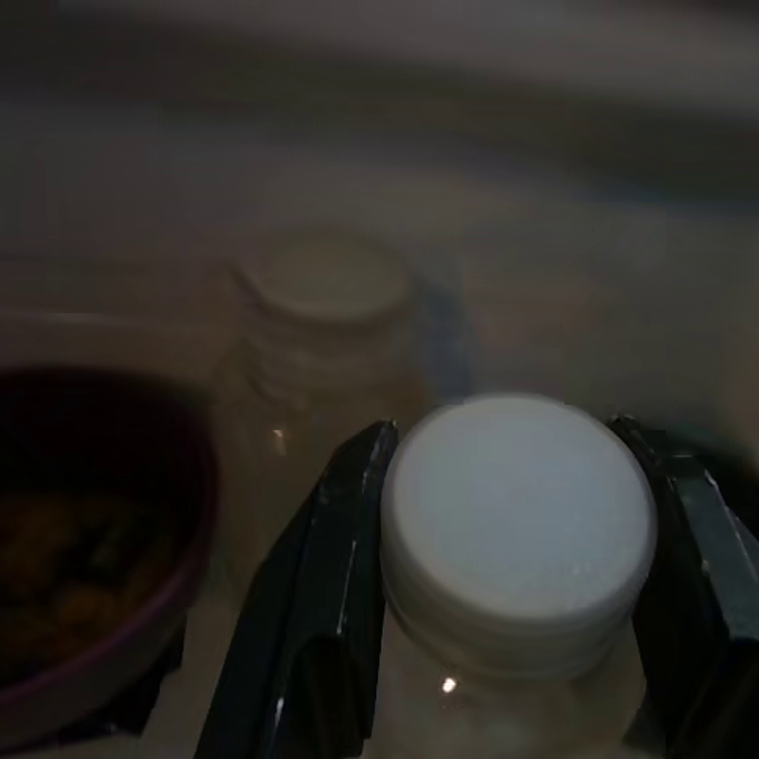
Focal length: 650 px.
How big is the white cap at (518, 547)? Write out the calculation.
Real size ≈ 3.7 cm
Edge pixels: (518, 396), (518, 675)
Size in pixels = 675 - 396 = 279 px
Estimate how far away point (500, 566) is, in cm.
7.3
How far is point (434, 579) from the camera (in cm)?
7.3
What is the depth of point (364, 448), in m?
0.089
